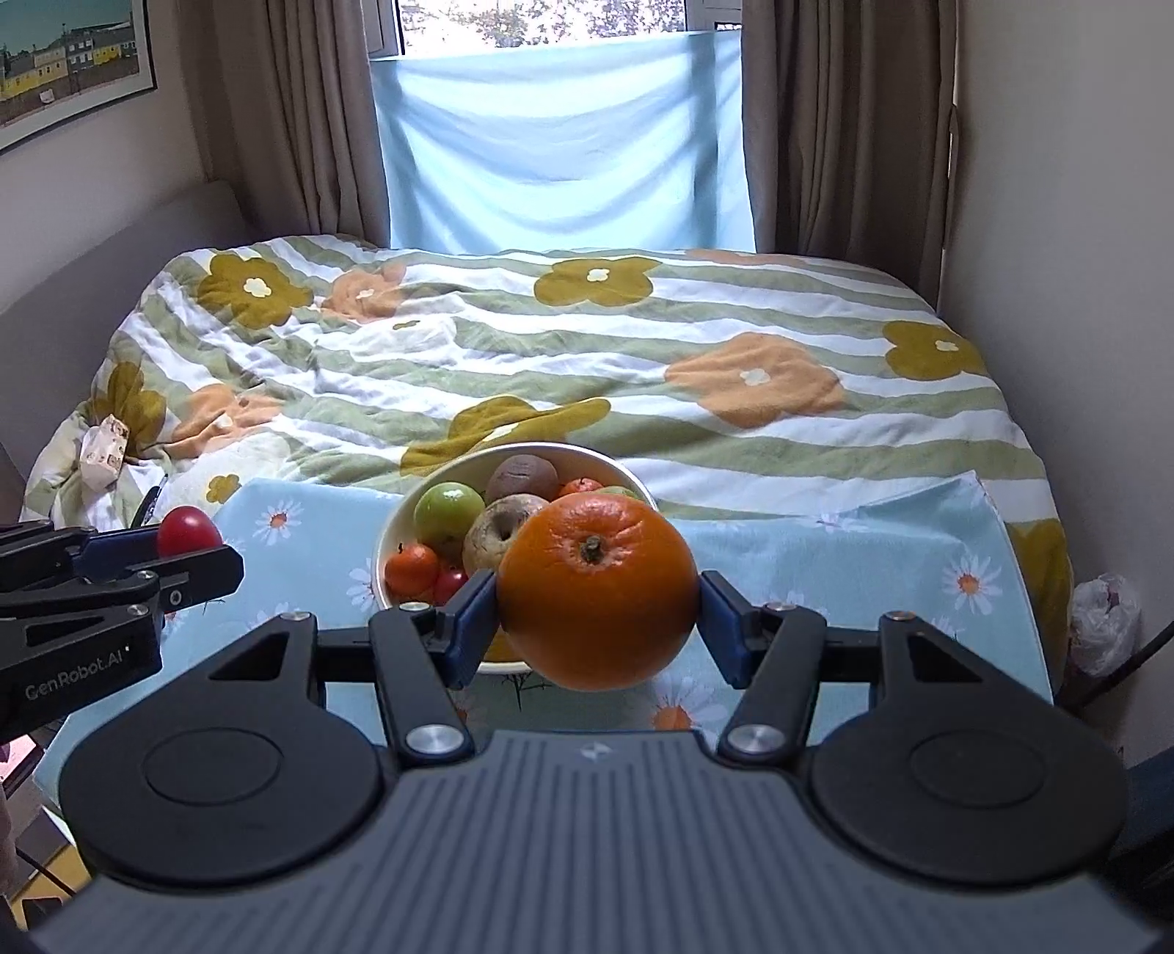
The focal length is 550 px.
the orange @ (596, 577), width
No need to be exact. Approx. 5 centimetres
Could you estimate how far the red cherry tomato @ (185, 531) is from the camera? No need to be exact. Approx. 16 centimetres
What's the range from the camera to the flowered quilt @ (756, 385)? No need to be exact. Approx. 83 centimetres
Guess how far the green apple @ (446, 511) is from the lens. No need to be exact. Approx. 36 centimetres
